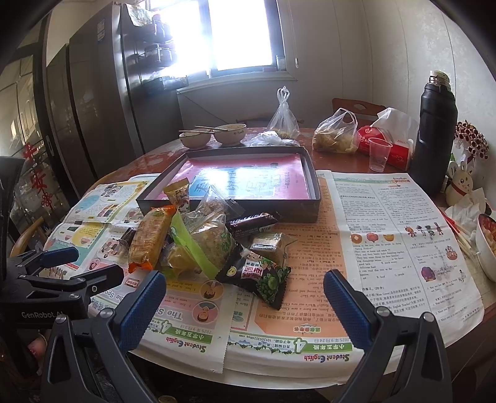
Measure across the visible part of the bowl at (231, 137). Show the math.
Real span ≈ 10.0 cm
Opposite edges: (213, 134), (245, 134)
Apparent span = 245 - 213 = 32 px
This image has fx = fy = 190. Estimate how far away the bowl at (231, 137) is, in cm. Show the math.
Distance = focal length × real span / apparent span = 190 × 10.0 / 32 = 59.4 cm
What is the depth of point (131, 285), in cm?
20.3
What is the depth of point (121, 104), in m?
0.706
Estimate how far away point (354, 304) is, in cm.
7.2
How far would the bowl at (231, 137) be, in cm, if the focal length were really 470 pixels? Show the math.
Distance = focal length × real span / apparent span = 470 × 10.0 / 32 = 146.9 cm
